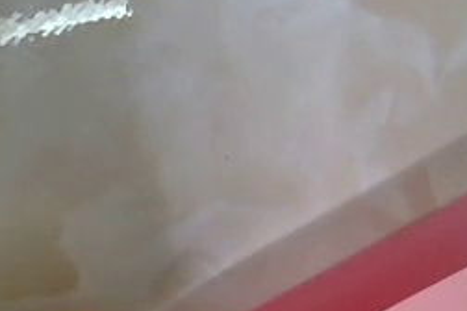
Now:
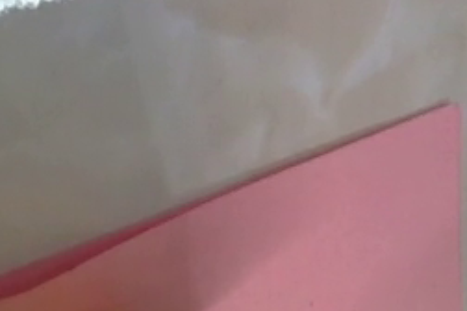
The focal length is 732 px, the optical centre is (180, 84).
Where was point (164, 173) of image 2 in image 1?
[323, 120]
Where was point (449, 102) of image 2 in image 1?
out of view
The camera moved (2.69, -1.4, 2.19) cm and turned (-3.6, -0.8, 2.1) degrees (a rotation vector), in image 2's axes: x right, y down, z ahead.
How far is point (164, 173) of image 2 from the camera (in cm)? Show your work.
Match in image 1: (323, 120)
Lens distortion: small
Without the rotation = (323, 120) rotated by (3.6, 0.8, -2.1) degrees = (334, 69)
Disparity in x = 334 - 164 = 170 px
Pixels from centre = 334 - 180 = 154 px
Depth = (focal length * move right - pixels from centre * move ahead) / disparity = (732 * 2.69 - 154 * 2.19) / 170 = (1969.08 - 337.26) / 170 = 1631.82 / 170 = 9.6 cm
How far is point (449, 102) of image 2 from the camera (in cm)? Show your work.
Match in image 1: out of view, so can't triangulate
Estimated depth ~ 13.2 cm
